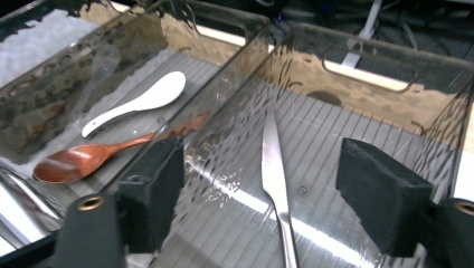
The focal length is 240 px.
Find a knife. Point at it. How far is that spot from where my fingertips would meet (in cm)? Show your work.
Where the fingertips would meet: pixel (256, 148), depth: about 11.2 cm
Knife: pixel (273, 166), depth: about 22.9 cm
Ahead = object depth - fingertip depth = 22.9 - 11.2 = 11.7 cm
Right of the fingertips: about 2.5 cm
Down from the fingertips: about 2.4 cm
Total distance = sqrt(ahead^2 + right^2 + down^2) = sqrt(11.7^2 + 2.5^2 + 2.4^2) = 12.2 cm
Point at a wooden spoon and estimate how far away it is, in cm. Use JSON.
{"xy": [84, 159], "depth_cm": 24.4}
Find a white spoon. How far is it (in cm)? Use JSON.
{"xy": [139, 103], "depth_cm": 28.9}
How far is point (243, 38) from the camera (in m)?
0.308
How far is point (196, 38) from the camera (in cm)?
34.2
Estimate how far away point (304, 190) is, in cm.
21.9
